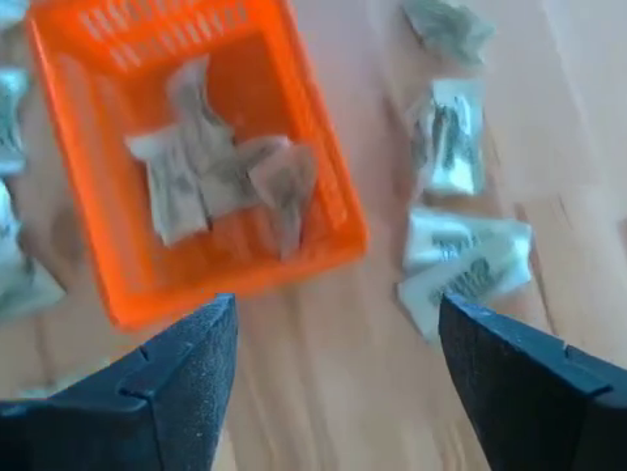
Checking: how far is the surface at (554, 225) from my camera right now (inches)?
Looks like 8.7 in.

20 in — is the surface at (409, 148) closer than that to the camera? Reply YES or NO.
YES.

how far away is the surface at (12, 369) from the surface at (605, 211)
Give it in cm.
Around 33.2 cm.

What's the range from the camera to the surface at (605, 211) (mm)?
The surface at (605, 211) sits about 220 mm away.

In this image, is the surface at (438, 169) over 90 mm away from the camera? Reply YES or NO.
YES.

